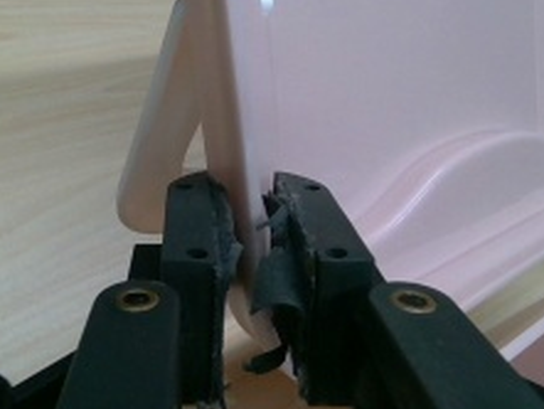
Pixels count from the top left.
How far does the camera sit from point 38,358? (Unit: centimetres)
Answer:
~20.7cm
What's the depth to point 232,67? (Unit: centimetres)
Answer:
~9.7cm
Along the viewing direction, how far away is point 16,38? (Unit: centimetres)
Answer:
~30.4cm
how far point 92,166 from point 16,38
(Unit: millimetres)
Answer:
~105mm
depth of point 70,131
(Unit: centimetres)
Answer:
~28.1cm
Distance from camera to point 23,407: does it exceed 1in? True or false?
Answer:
true
